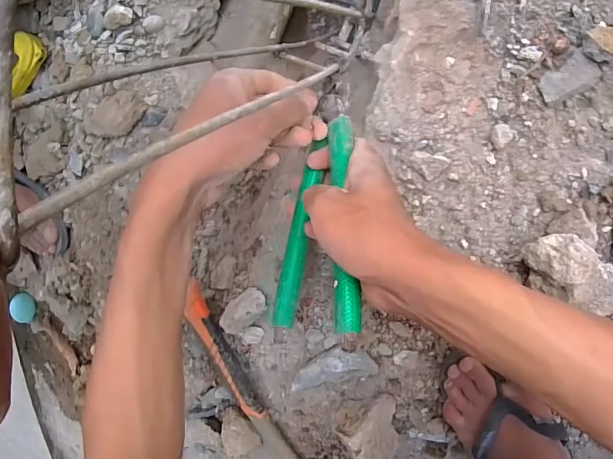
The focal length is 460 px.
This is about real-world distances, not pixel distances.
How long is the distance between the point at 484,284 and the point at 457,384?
0.205 metres

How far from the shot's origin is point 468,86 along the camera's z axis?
316 mm

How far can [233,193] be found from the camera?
0.564 meters

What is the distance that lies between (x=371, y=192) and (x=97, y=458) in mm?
267

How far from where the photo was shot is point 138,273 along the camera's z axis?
27.9cm

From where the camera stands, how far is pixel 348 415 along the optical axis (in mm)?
475

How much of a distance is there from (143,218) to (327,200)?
0.386ft

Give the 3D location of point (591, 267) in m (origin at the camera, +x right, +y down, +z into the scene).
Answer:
(0.218, 0.023, 0.300)

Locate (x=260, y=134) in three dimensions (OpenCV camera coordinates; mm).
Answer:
(-33, -66, 308)

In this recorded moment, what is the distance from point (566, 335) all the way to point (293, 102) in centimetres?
24.3

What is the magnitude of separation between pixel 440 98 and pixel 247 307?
300 millimetres

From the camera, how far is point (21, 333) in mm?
836

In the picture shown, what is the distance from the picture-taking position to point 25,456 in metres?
1.218

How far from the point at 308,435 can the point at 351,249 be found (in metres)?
0.392

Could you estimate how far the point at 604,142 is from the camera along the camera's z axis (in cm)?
29.0

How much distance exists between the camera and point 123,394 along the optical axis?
0.903ft

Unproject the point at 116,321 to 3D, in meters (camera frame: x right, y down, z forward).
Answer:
(-0.127, 0.056, 0.277)

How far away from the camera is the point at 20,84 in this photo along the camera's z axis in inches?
19.63
